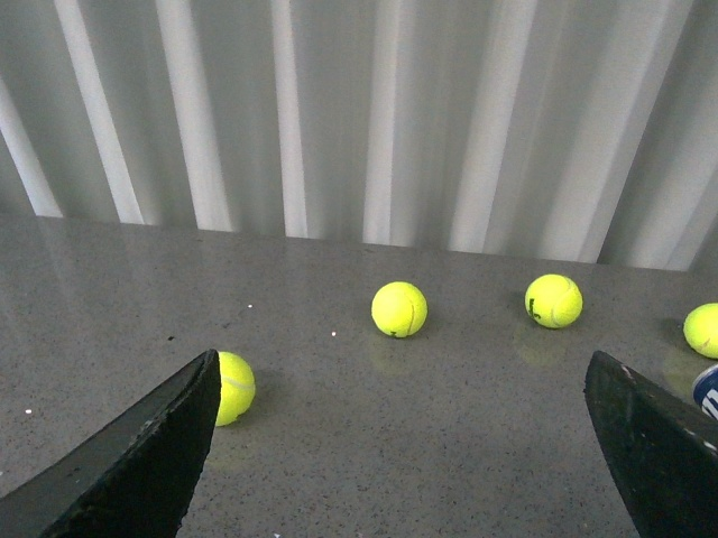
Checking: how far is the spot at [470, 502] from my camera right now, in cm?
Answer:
~36.9 centimetres
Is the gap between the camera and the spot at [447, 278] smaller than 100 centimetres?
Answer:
yep
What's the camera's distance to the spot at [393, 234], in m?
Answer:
~0.740 metres
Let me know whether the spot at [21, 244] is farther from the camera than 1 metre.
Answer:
nope
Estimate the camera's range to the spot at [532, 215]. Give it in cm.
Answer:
~72.7 centimetres
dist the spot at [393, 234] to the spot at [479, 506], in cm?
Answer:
~45.5 centimetres
